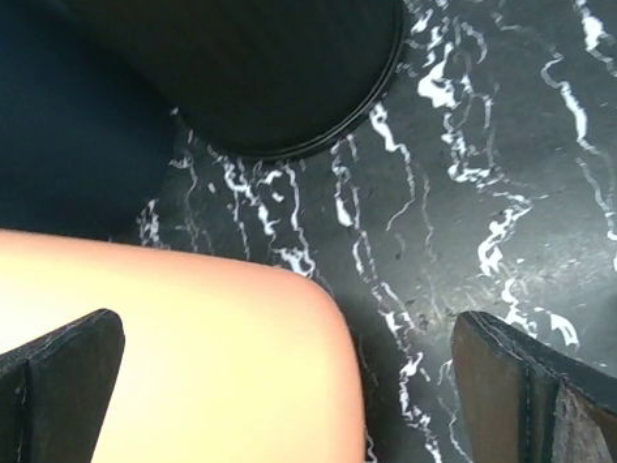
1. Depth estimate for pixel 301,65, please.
Around 0.423 m
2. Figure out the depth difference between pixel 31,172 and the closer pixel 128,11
Around 0.114 m
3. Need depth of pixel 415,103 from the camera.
Around 0.482 m
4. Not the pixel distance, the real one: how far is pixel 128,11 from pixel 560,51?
Around 0.324 m
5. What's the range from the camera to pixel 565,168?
Around 0.427 m
